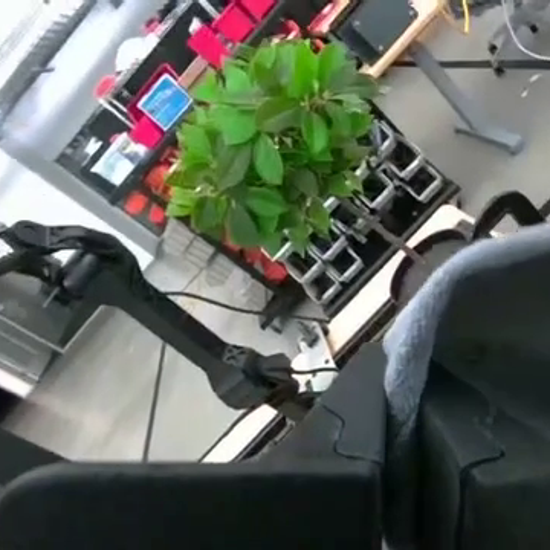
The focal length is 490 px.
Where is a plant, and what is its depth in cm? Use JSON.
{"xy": [271, 150], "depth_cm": 41.2}
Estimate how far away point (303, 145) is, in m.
0.414
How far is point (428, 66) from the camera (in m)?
2.395
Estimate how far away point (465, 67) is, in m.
3.387
